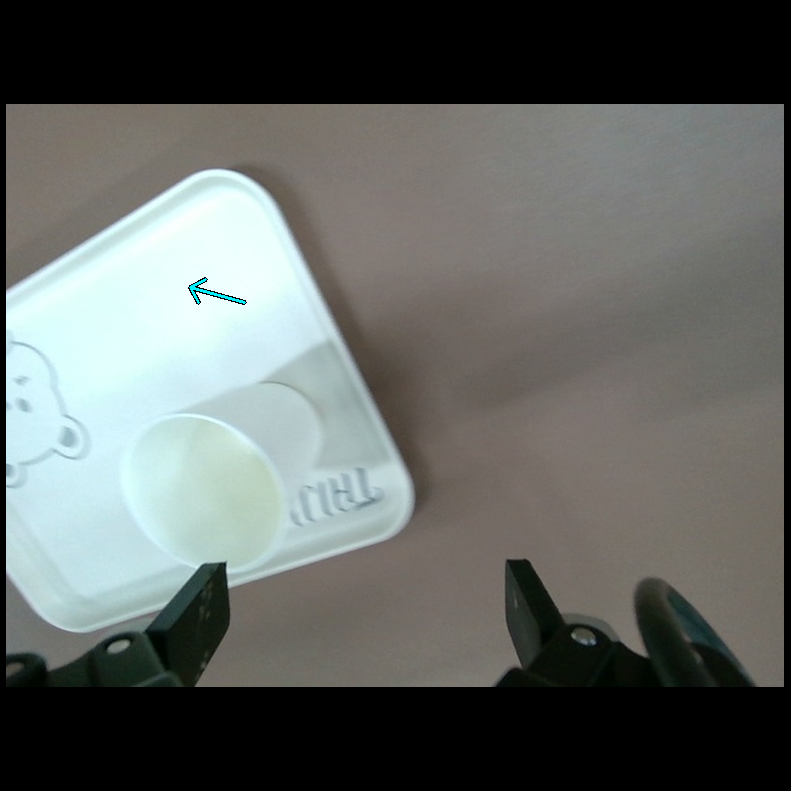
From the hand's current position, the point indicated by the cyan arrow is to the left.
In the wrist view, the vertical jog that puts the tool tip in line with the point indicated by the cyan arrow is eleven centimetres up.
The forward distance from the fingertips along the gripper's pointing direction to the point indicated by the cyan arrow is eleven centimetres.
